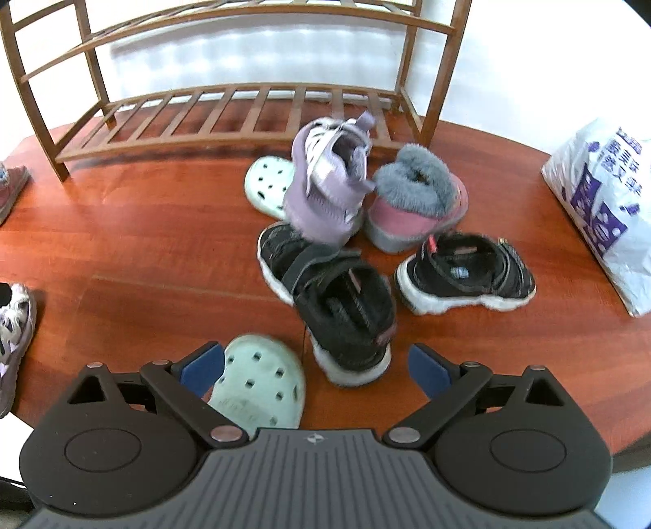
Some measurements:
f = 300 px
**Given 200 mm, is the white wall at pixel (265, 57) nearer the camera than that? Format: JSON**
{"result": false}

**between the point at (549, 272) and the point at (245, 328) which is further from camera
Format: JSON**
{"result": "point at (549, 272)"}

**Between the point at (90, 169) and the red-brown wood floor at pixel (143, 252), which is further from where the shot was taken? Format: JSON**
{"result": "point at (90, 169)"}

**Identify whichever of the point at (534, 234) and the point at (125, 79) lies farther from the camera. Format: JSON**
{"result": "point at (125, 79)"}

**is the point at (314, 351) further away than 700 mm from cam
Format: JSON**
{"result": false}

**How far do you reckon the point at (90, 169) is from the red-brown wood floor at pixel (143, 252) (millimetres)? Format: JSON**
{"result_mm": 300}

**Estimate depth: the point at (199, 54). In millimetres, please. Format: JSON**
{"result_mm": 480}

